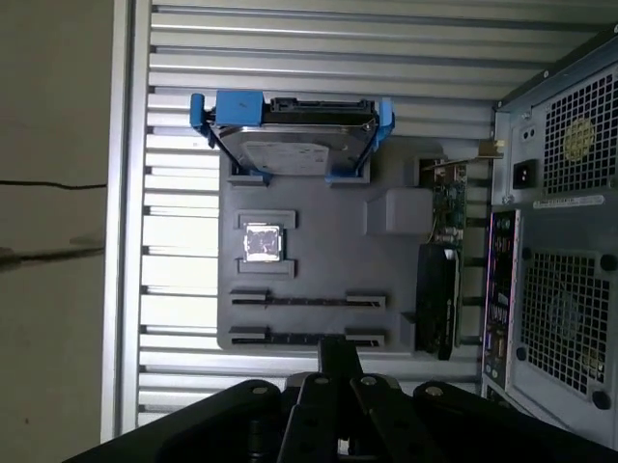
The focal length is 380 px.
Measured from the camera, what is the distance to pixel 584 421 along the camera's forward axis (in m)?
0.235

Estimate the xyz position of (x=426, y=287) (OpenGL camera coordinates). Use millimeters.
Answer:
(100, -45, -327)

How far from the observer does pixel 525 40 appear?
0.373 meters

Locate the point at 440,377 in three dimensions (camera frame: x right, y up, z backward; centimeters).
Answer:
(13.1, -14.2, -37.8)

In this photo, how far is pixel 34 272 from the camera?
1.183m

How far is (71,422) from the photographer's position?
1205 mm

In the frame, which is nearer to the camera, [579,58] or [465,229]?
[579,58]

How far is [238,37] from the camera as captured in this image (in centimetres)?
37.2

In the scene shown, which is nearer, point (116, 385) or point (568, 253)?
point (568, 253)

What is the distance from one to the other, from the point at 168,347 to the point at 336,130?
28.0 centimetres

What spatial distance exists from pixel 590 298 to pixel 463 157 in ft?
0.594

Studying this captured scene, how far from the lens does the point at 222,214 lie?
1.208 feet

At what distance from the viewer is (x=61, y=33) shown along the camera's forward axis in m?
1.150

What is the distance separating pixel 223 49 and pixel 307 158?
0.169 metres

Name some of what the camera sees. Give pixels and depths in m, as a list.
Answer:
- card (446, 217): 0.309 m
- hard drive (291, 145): 0.253 m
- grey parts tray (319, 246): 0.369 m

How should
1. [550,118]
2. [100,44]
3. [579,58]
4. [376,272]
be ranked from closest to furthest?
[579,58] < [550,118] < [376,272] < [100,44]

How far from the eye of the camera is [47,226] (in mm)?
1172

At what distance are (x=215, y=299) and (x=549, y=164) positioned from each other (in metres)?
0.318
